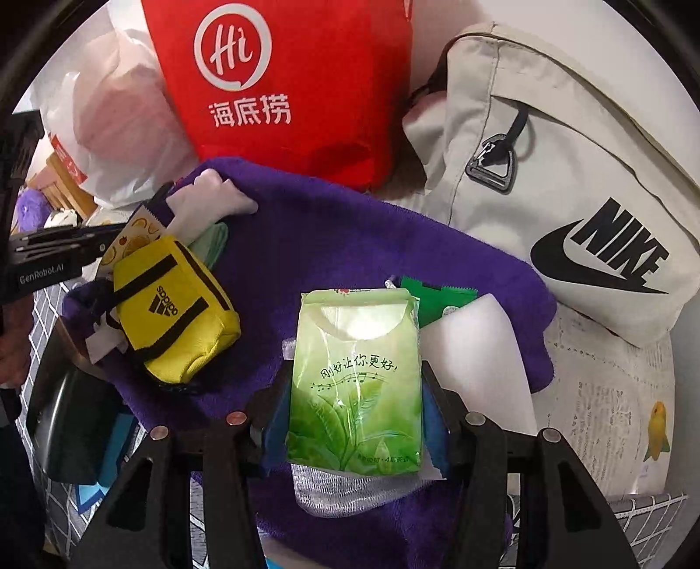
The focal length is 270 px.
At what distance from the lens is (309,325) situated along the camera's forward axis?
0.111m

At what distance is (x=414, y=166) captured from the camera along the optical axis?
10.04 inches

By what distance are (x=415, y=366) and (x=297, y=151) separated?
0.644 ft

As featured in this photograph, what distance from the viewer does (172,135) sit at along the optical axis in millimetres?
227

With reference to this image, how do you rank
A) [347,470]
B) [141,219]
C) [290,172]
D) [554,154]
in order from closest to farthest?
[347,470]
[554,154]
[141,219]
[290,172]

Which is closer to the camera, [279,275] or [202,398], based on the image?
[202,398]

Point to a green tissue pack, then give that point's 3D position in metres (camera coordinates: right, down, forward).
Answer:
(354,385), at (0.000, 0.032, 0.096)

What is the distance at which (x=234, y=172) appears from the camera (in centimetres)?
22.1

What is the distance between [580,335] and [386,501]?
19.4 centimetres

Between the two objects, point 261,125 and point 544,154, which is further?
point 261,125

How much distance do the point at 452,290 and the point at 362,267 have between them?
0.067 metres

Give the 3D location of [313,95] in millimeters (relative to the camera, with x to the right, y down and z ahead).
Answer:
(-31, -146, 153)

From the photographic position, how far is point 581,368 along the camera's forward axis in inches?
5.94

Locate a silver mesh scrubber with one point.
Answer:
[332,494]

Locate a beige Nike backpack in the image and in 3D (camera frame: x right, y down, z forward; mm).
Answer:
(568,184), at (132, -70, 117)

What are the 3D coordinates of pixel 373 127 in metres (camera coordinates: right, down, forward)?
(0.014, -0.128, 0.173)

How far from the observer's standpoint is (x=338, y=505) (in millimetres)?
107

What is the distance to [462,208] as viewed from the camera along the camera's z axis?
16.8 cm

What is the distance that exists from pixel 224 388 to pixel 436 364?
5.11 inches

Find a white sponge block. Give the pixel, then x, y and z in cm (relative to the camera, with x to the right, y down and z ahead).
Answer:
(477,359), at (5.3, 2.7, 10.7)

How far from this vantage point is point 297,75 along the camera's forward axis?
0.461 feet
